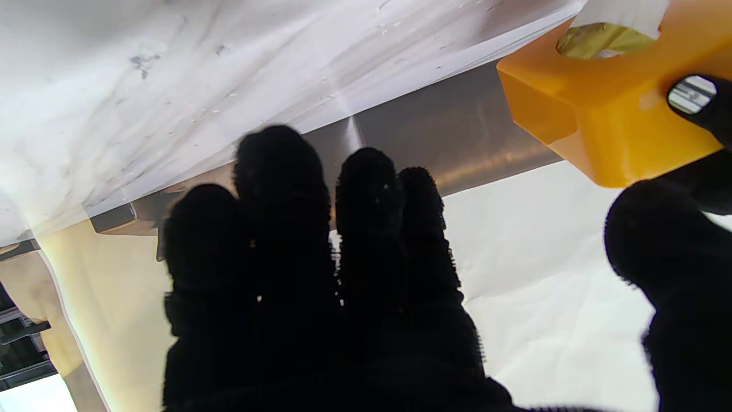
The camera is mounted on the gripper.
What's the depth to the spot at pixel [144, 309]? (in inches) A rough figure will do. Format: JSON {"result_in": 24}
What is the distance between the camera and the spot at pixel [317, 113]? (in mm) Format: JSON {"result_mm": 408}
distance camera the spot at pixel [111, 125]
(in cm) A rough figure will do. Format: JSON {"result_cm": 20}
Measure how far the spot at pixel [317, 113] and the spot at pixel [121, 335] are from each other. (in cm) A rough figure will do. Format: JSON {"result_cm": 59}
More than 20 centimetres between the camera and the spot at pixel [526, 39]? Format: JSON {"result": true}
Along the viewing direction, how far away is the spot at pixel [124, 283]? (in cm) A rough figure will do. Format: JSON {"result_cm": 60}
